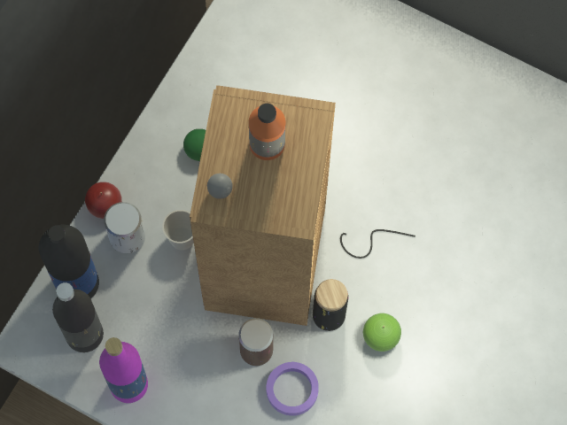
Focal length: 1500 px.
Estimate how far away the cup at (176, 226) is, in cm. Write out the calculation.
Real size ≈ 7.7 cm
Edge pixels: (175, 211), (179, 249)
Size in the image = √((179 - 175)² + (249 - 211)²) = 38 px
Distance = focal length × real size / size in the image = 1500 × 7.7 / 38 = 303.9 cm
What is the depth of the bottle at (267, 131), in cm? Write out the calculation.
Real size ≈ 5.8 cm
Edge pixels: (249, 131), (284, 131)
Size in the image = 284 - 249 = 35 px
Distance = focal length × real size / size in the image = 1500 × 5.8 / 35 = 248.6 cm
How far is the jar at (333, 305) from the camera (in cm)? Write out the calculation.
Real size ≈ 6.3 cm
Edge pixels: (314, 302), (346, 307)
Size in the image = √((346 - 314)² + (307 - 302)²) = 32 px
Distance = focal length × real size / size in the image = 1500 × 6.3 / 32 = 295.3 cm
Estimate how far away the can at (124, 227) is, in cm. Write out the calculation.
Real size ≈ 6.9 cm
Edge pixels: (107, 232), (141, 223)
Size in the image = √((141 - 107)² + (232 - 223)²) = 35 px
Distance = focal length × real size / size in the image = 1500 × 6.9 / 35 = 295.7 cm
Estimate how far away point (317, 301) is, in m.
2.853
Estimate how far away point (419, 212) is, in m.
3.075
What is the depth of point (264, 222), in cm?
249.7
